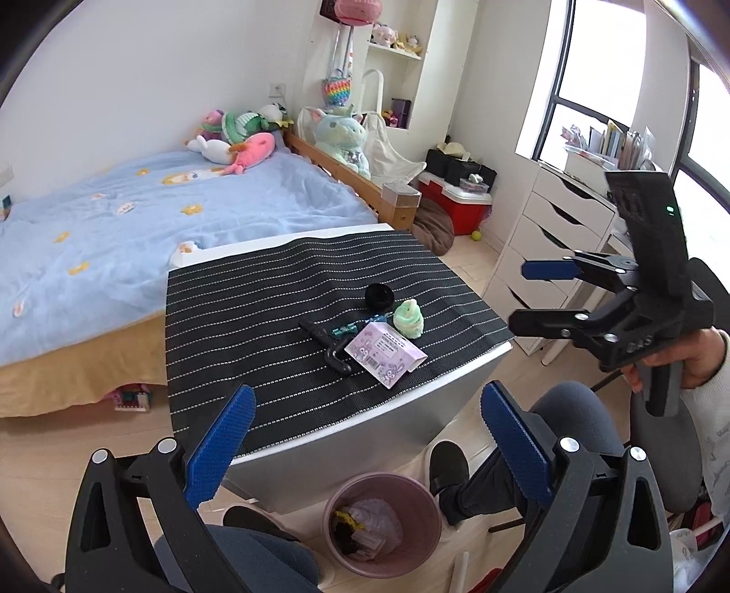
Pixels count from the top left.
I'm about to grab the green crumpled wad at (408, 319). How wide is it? 3.5 cm
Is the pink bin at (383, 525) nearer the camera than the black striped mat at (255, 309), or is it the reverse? the black striped mat
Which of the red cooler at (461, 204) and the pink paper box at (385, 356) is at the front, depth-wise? the pink paper box
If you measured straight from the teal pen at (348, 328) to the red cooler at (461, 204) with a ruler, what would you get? 146.3 cm
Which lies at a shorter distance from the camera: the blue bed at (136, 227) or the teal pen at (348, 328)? the teal pen
